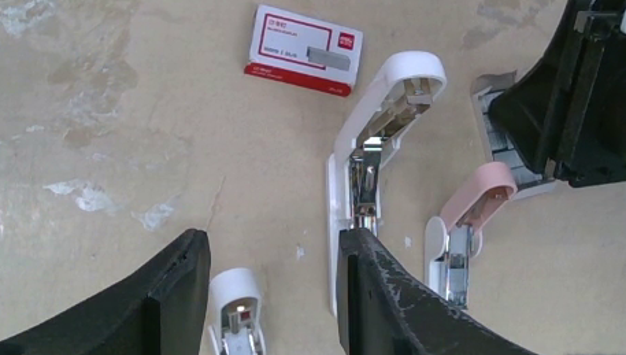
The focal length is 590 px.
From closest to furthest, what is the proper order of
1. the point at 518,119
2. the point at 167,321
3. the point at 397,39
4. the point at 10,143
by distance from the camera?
the point at 167,321 → the point at 10,143 → the point at 518,119 → the point at 397,39

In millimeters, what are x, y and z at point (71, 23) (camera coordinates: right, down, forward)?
(-140, -89, 335)

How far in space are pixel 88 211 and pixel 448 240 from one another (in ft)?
0.698

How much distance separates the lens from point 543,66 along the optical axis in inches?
12.75

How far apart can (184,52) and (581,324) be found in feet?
1.057

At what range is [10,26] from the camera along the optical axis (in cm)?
32.6

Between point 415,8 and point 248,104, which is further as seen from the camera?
point 415,8

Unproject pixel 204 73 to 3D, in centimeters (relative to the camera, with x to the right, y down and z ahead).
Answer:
(-6.6, -6.3, 35.4)

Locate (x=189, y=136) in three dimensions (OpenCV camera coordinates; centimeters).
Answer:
(-7.3, -2.5, 34.8)

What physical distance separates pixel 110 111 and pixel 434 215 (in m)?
0.213

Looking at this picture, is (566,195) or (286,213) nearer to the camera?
(286,213)

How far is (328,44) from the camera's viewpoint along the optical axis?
0.361 m

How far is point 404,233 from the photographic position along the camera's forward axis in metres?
0.381

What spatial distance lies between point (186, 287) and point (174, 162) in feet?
0.783

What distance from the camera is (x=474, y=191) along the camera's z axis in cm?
33.3

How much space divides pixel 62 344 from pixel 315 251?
0.290 metres

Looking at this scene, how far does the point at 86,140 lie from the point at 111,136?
0.014 m

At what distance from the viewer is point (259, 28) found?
35.0 cm

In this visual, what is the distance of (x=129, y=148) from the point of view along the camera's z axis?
33.9 centimetres

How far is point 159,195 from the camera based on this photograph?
0.341 meters

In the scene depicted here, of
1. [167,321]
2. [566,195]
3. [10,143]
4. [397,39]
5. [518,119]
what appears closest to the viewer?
[167,321]

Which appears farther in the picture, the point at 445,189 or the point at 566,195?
the point at 566,195

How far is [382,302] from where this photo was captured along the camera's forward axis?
0.097m
